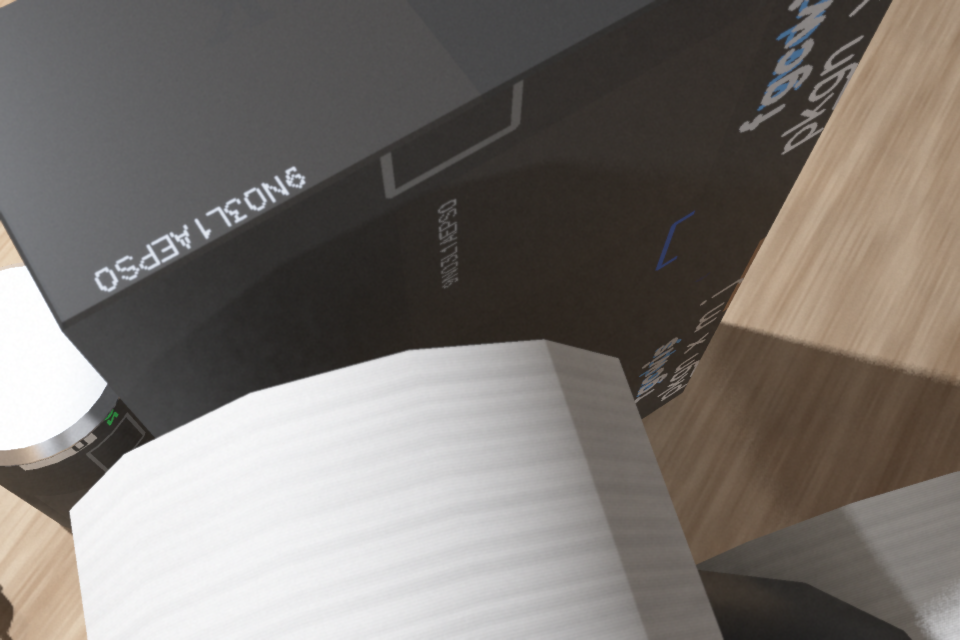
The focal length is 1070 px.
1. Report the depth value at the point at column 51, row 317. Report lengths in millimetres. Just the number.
360
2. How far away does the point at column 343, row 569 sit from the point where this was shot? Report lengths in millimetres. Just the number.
142
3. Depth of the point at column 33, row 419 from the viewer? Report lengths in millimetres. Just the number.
346
